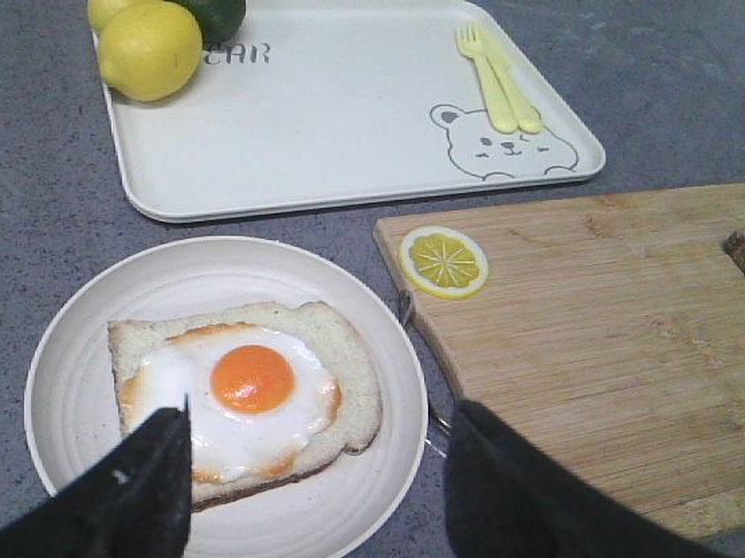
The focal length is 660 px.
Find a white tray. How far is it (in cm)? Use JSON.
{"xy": [337, 101], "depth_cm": 54.6}
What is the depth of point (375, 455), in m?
0.342
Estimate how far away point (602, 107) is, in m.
0.605
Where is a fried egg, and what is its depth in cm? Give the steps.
Position in the image: (259, 395)
Endpoints: (161, 347), (301, 449)
Span in pixels = sqrt((301 - 161)^2 + (449 - 347)^2) = 173 px
Actual span ≈ 8.8 cm
Distance = focal length * actual span / span in pixels = 660 * 8.8 / 173 = 33.6 cm
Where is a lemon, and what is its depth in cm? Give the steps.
Position in the image: (442, 260)
Endpoints: (402, 241), (483, 282)
Span in pixels = sqrt((483 - 402)^2 + (282 - 241)^2) = 91 px
Actual span ≈ 5.7 cm
Distance = focal length * actual span / span in pixels = 660 * 5.7 / 91 = 41.3 cm
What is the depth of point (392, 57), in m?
0.600
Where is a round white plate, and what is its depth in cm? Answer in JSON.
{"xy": [278, 535], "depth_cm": 31.0}
